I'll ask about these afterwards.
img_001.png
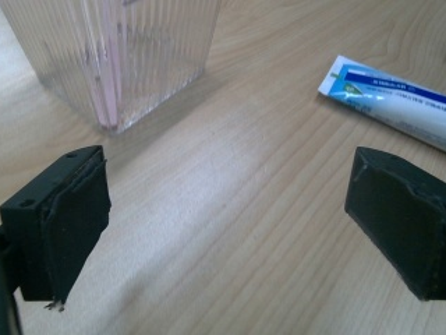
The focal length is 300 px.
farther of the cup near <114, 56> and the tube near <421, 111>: The tube
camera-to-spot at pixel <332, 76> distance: 0.25 metres
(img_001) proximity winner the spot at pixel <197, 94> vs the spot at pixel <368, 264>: The spot at pixel <368, 264>
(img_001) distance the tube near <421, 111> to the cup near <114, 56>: 0.21 metres
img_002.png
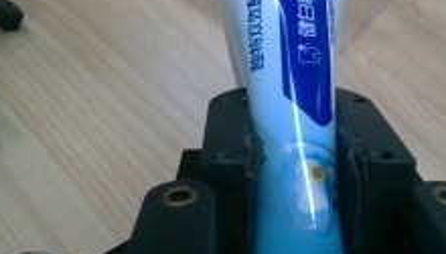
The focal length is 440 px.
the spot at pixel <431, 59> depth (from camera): 0.26 metres
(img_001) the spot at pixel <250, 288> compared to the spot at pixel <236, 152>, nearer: The spot at pixel <250, 288>
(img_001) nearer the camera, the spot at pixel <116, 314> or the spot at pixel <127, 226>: The spot at pixel <116, 314>
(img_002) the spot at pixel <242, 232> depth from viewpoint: 0.08 metres
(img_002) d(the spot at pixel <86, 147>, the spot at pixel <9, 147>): 0.05 metres
